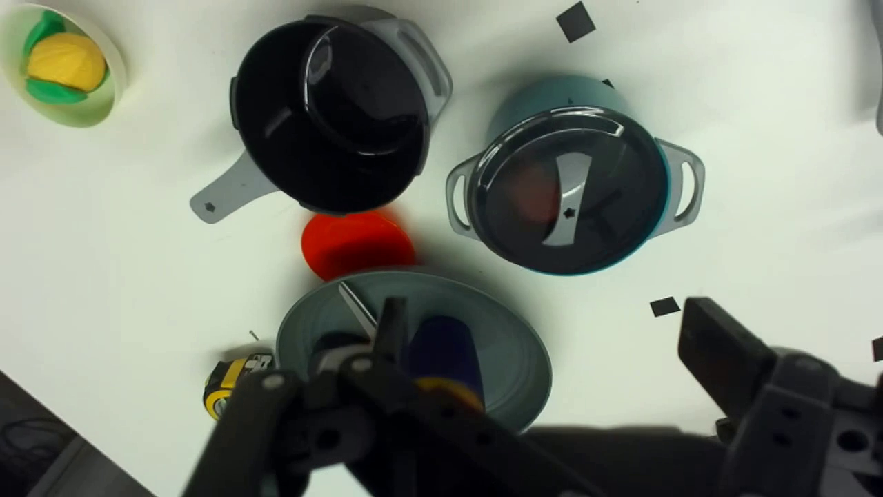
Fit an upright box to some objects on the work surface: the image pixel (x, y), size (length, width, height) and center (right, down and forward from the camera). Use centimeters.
1. teal pot with lid: [567, 181], [14.3, 10.9, 9.8], [8.3, -5.0, 33.0] cm
2. black pot: [330, 115], [17.8, 11.5, 9.0], [-7.1, -7.8, 33.8] cm

